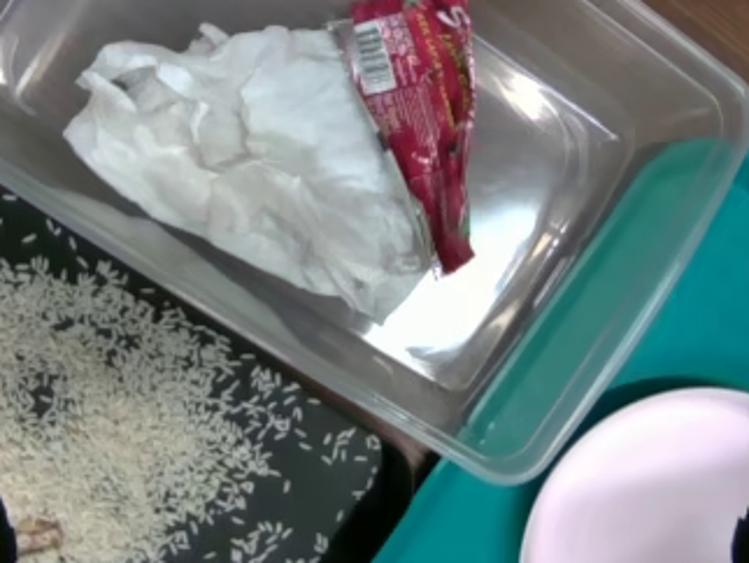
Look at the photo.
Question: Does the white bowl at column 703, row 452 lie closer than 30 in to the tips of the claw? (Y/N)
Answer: Y.

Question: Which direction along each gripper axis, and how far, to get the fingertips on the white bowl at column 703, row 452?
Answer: 6.8 in right; 7.5 in down; 9.6 in forward.

